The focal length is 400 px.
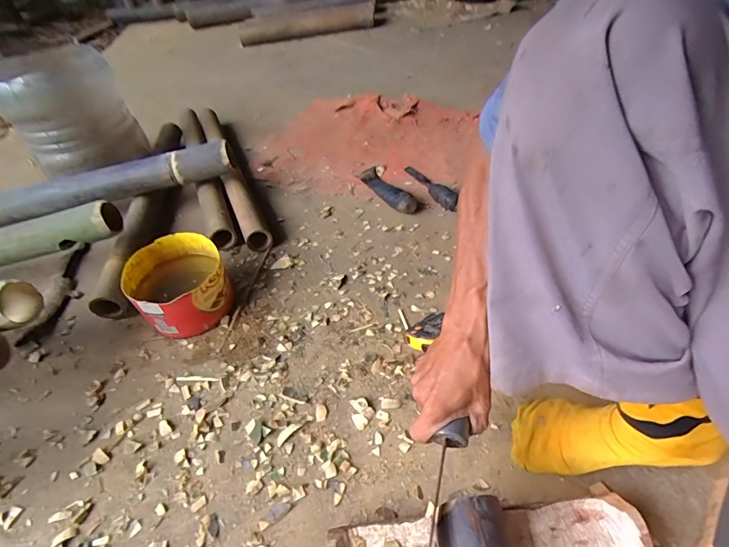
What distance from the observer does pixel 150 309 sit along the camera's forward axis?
0.590 metres

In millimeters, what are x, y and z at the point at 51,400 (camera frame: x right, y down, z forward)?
(-457, 186, 580)

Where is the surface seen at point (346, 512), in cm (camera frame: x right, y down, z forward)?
(-2.1, 27.7, 46.0)

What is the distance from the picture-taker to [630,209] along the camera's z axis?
19.9cm

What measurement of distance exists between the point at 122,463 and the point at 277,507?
21.6cm

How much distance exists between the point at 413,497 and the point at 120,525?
342mm

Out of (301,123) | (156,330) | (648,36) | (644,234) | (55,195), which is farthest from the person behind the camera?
(301,123)

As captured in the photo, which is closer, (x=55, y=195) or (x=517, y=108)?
(x=517, y=108)

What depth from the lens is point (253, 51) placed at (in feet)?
4.683

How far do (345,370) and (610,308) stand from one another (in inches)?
15.42

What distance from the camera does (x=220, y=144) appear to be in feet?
2.578

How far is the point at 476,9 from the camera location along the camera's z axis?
1.494 meters

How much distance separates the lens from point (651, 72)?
169 mm

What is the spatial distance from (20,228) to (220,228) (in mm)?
308

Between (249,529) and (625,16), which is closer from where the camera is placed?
(625,16)

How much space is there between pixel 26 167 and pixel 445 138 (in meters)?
1.197

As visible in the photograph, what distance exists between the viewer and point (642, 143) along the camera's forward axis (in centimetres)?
18.2

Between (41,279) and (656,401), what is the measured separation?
3.356 feet

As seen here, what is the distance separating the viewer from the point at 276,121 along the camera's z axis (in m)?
1.229

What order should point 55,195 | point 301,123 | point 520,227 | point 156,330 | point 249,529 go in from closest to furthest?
1. point 520,227
2. point 249,529
3. point 156,330
4. point 55,195
5. point 301,123

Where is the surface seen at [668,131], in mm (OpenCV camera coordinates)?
(134, -63, 175)

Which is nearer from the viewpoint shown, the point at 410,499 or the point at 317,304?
the point at 410,499

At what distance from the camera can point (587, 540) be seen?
38.8 centimetres
